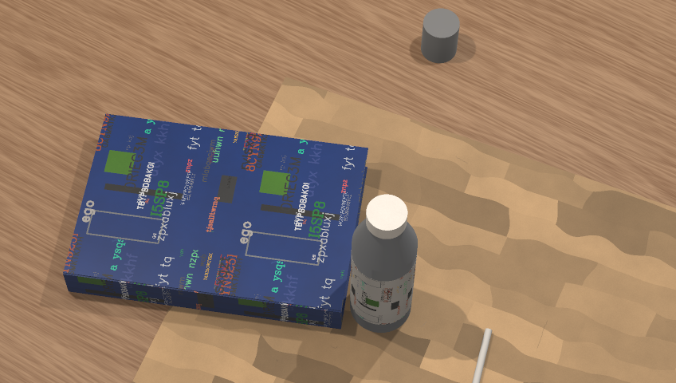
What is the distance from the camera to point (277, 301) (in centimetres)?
122.3

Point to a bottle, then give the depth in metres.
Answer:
[383, 266], 1.150 metres

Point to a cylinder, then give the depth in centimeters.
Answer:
(440, 35), 134.7 centimeters

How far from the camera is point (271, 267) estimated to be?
1238mm

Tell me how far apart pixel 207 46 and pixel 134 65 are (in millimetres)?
67

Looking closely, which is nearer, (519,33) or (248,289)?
(248,289)

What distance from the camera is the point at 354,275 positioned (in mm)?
1189

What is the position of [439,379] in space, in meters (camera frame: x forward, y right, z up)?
(1.225, 0.080, -0.147)

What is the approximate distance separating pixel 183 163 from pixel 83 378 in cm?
19.5

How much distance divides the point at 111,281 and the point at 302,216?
16.1 cm

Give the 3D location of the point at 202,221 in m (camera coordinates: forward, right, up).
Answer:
(1.258, -0.109, -0.024)

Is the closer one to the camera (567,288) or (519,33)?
(567,288)

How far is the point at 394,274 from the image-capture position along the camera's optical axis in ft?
3.802

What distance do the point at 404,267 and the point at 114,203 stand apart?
10.21 inches

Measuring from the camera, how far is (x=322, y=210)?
4.149 feet

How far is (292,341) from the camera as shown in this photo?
1240mm

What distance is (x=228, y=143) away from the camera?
1.296 meters

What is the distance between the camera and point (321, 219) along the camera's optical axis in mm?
1260

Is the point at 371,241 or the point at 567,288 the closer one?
the point at 371,241
